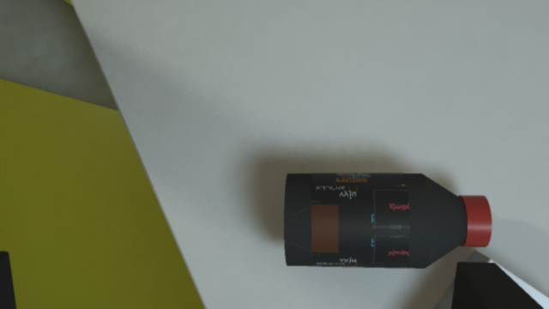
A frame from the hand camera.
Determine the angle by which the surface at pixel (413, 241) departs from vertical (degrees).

72

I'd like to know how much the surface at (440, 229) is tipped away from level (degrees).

34

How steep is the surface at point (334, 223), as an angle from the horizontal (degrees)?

2

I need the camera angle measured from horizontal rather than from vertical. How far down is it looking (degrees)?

84

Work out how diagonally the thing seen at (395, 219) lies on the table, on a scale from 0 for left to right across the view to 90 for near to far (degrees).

0

